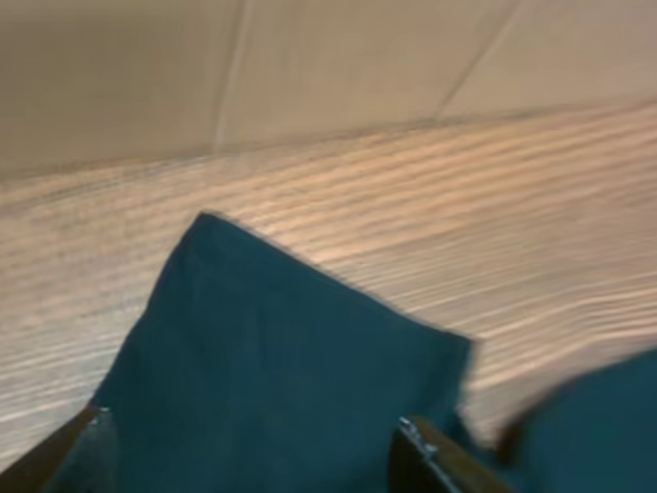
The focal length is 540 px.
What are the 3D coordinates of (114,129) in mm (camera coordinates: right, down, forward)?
(-103, -56, 249)

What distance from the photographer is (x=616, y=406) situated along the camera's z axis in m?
0.291

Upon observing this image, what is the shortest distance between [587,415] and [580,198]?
13.6 cm

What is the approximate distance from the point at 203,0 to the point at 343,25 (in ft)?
0.225

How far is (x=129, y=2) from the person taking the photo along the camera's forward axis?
189mm

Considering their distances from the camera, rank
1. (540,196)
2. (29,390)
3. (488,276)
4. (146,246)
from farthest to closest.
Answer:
1. (540,196)
2. (488,276)
3. (146,246)
4. (29,390)

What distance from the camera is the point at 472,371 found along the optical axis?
277 millimetres

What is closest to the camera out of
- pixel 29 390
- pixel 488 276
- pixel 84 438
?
pixel 84 438

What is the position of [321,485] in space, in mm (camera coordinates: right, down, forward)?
(-3, 101, 230)

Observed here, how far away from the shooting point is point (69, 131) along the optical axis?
9.36 inches

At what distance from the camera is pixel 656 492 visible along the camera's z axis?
0.275 meters

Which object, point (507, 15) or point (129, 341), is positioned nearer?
point (129, 341)

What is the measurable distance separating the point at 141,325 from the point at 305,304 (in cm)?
7.9

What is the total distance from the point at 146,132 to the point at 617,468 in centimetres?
27.8

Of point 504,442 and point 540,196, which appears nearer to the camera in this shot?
point 504,442

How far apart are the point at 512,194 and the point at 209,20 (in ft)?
0.692

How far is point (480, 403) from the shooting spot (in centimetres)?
27.0

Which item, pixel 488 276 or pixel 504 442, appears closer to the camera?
pixel 504 442

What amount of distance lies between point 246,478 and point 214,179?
150 mm

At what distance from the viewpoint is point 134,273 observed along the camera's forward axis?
25.0 centimetres

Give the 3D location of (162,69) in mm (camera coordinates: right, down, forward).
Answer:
(-71, -76, 224)

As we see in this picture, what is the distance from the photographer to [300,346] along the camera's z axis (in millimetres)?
257

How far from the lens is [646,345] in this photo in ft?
1.034
